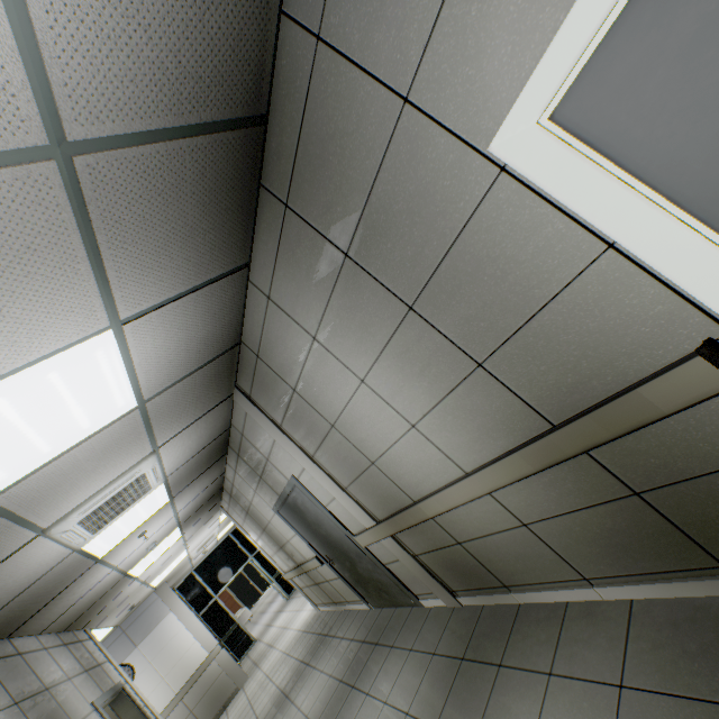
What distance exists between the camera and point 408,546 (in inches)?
145

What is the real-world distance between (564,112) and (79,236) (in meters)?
1.92

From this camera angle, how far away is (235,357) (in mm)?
3566

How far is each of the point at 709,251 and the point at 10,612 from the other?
590cm

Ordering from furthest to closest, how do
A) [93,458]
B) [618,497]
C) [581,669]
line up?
1. [93,458]
2. [581,669]
3. [618,497]

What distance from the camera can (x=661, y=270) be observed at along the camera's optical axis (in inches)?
48.8

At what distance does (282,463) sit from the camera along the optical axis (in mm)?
4574

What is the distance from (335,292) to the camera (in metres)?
2.31

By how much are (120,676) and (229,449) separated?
4.53 meters

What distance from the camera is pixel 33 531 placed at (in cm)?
286

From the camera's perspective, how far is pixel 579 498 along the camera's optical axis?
2.02 metres

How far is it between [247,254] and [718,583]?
3.25 metres

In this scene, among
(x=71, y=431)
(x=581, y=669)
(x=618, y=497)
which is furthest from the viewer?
(x=71, y=431)

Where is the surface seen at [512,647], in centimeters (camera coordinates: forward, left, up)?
(265, -113, -213)

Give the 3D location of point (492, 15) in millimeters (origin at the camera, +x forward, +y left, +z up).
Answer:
(1168, -433, 1119)

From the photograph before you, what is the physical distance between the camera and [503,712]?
232cm

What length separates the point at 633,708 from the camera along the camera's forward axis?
68.7 inches

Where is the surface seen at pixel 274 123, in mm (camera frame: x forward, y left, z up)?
(1895, 447, 1246)

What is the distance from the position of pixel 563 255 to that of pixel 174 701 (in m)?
12.3

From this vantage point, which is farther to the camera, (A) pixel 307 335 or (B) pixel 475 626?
(B) pixel 475 626

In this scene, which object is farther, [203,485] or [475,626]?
[203,485]

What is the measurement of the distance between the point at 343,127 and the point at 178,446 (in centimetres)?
364
